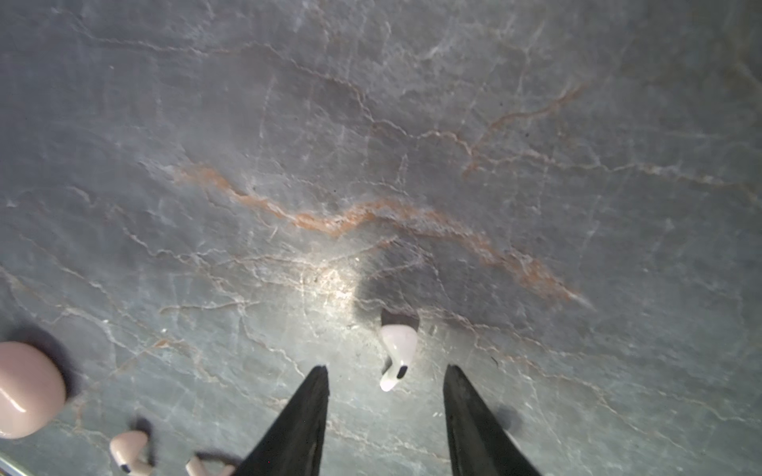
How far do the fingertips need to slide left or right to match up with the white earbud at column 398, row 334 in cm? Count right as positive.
0.6
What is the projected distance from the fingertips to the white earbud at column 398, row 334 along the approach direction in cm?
2.1
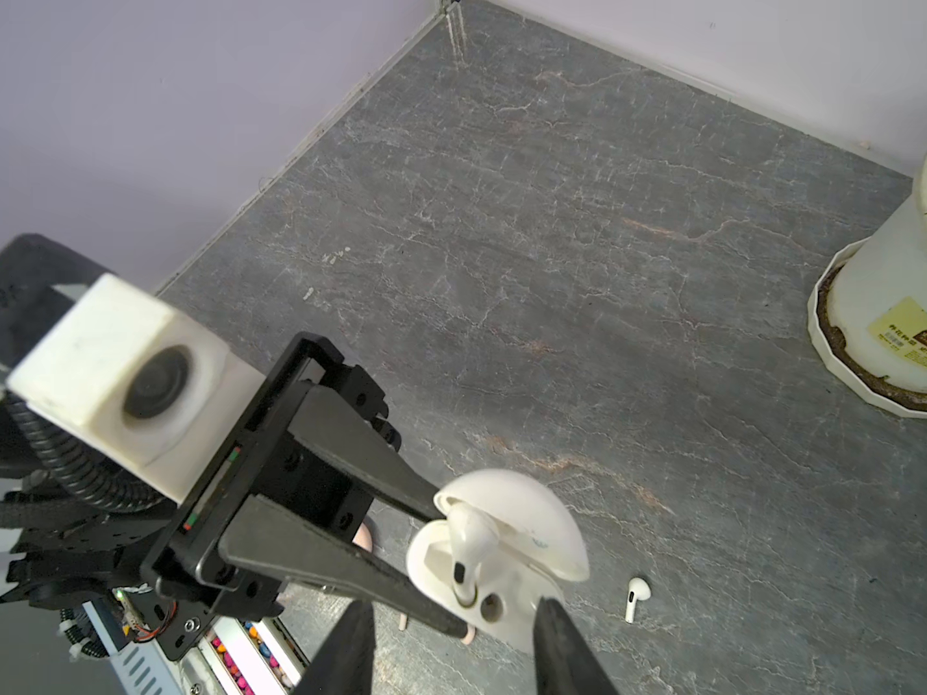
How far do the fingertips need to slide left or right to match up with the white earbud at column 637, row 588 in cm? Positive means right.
14.9
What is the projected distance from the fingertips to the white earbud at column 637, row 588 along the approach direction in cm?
18.1
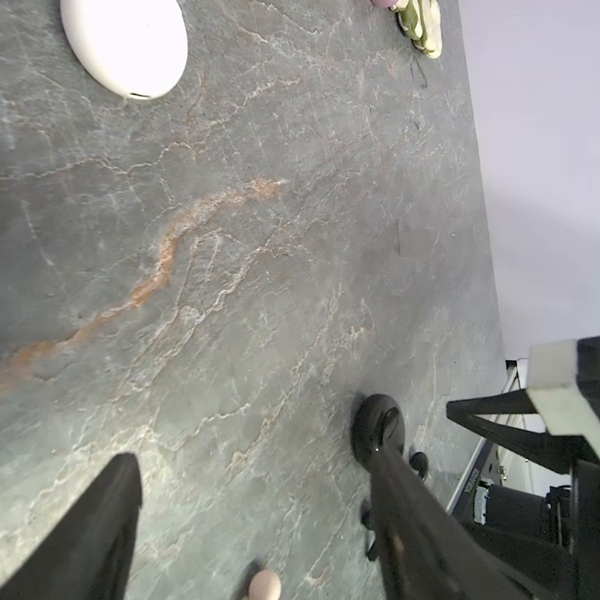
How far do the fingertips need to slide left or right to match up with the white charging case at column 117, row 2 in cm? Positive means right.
-4.6
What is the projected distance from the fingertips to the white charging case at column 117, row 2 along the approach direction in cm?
9.9
